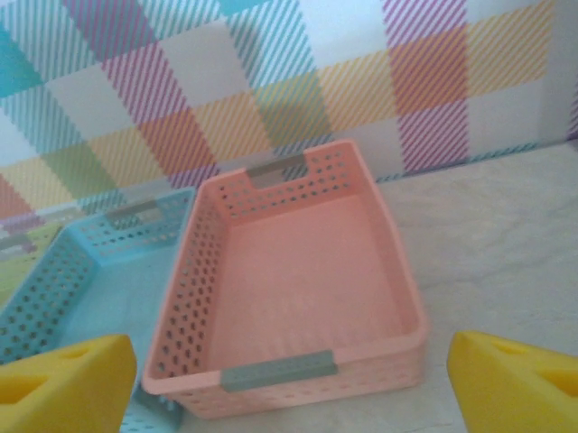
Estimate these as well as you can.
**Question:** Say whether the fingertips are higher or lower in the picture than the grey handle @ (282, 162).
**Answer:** lower

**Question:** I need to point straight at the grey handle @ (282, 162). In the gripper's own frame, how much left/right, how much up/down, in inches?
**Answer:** 0.3 left / 2.6 down

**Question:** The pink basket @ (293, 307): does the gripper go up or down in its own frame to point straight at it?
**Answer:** down

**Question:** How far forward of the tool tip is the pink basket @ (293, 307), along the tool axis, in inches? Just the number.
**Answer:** 8.8

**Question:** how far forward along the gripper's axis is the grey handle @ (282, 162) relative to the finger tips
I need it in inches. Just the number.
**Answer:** 14.8

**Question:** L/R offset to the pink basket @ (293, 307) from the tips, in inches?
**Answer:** 0.3 right

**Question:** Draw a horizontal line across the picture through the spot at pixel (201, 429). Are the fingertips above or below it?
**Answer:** above

